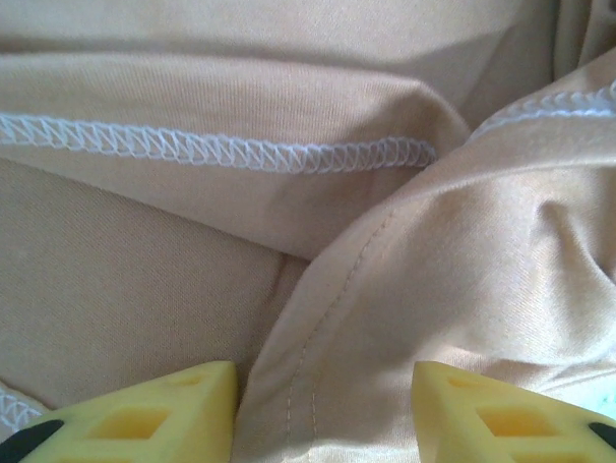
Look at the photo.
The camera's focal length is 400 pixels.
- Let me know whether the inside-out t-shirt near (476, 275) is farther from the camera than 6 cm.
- Yes.
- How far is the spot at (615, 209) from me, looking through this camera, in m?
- Approximately 0.076 m.
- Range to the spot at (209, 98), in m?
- Approximately 0.076 m.
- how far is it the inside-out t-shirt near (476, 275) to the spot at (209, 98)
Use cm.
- Approximately 6.4 cm.
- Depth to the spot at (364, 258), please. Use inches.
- Approximately 3.3 in.
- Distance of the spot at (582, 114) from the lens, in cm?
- Approximately 6.6 cm.
